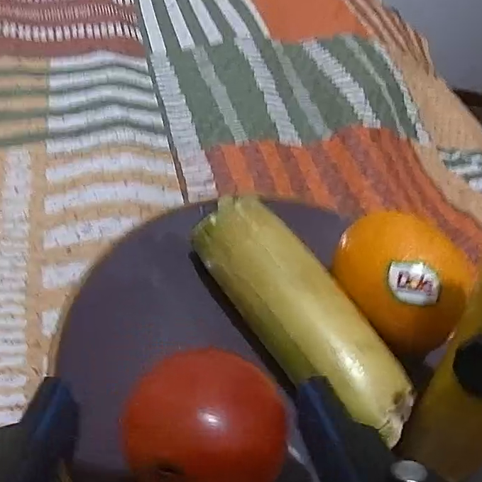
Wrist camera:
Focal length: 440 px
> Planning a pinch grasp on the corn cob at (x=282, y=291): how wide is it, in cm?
3.5 centimetres
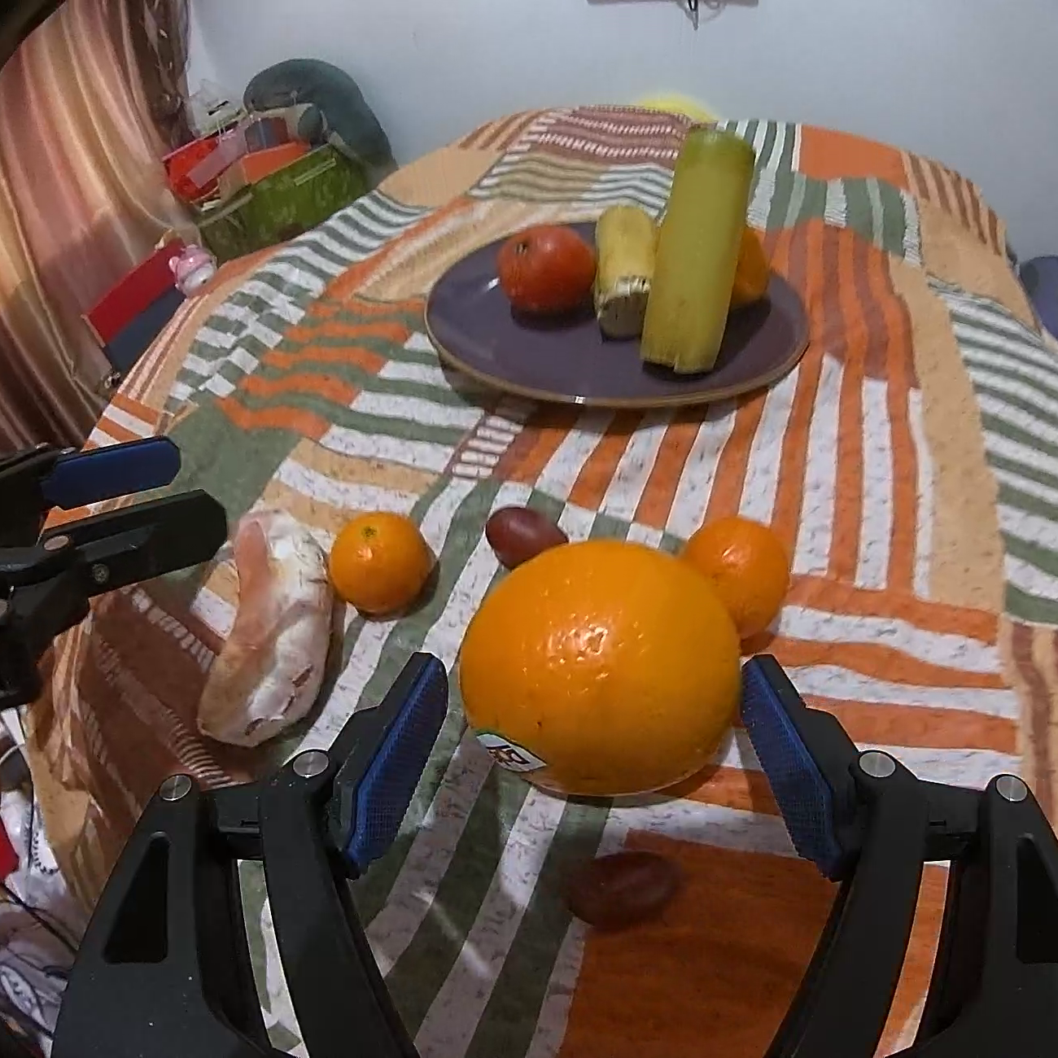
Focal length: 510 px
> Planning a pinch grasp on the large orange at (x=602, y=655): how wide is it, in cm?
6.3 centimetres
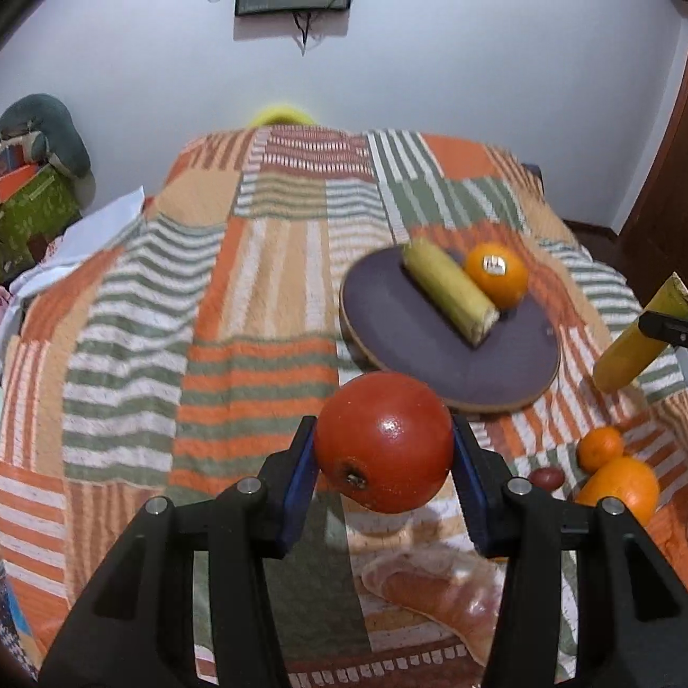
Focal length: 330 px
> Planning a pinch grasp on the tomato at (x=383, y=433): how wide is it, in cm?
4.5 centimetres
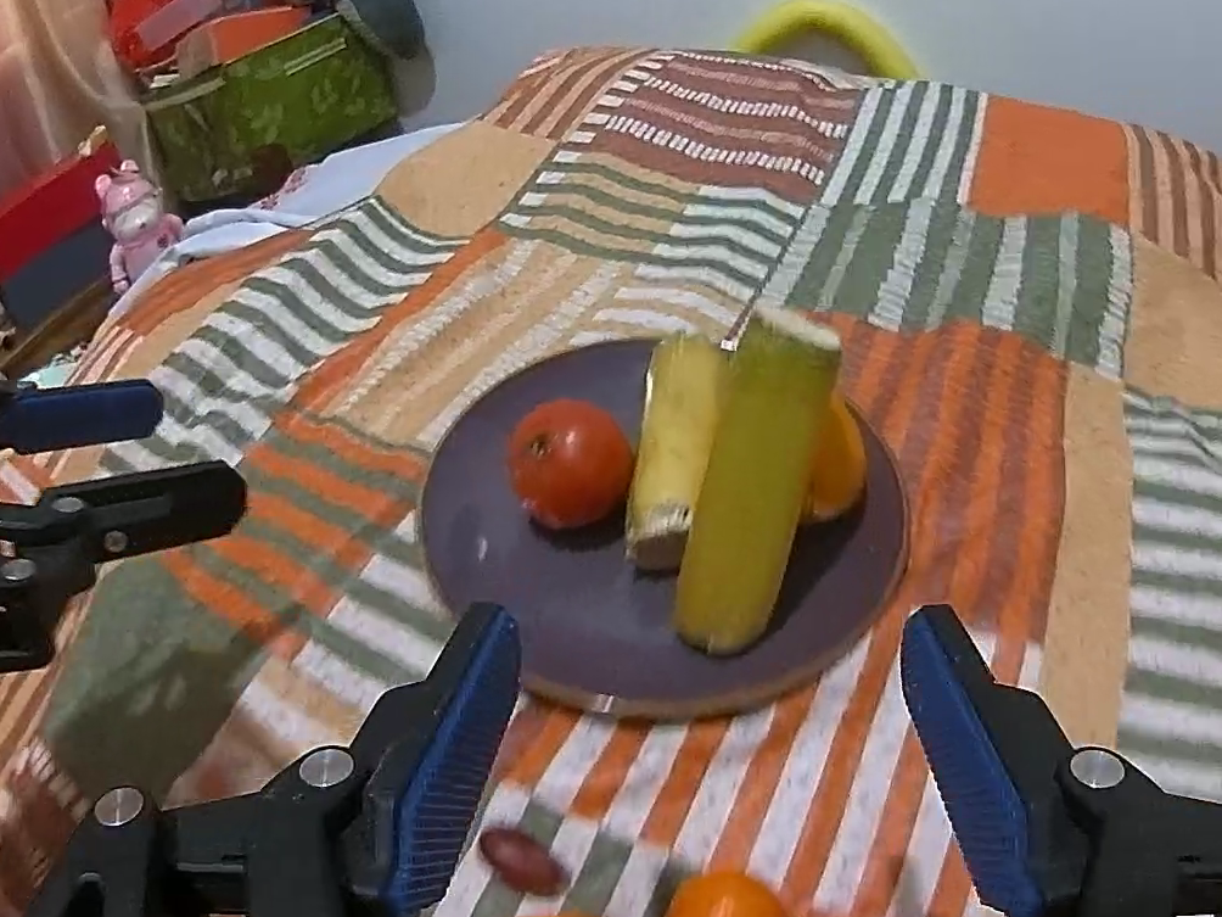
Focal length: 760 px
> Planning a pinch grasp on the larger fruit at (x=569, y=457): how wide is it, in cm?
4.7 centimetres
